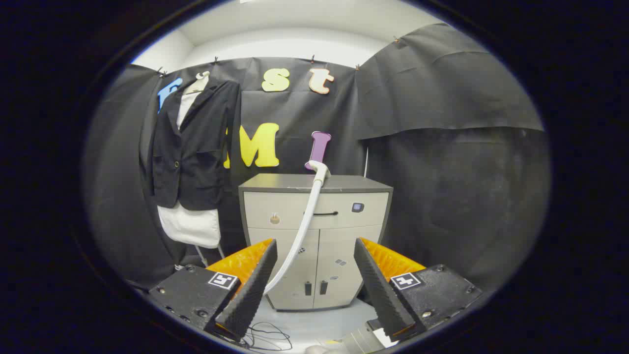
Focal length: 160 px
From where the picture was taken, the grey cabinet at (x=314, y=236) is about 52.4 cm away.
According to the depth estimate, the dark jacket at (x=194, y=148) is 43.7 cm from the camera.
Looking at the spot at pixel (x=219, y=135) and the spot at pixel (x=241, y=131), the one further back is the spot at pixel (x=241, y=131).
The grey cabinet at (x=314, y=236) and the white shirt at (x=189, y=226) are 50.1 cm apart.
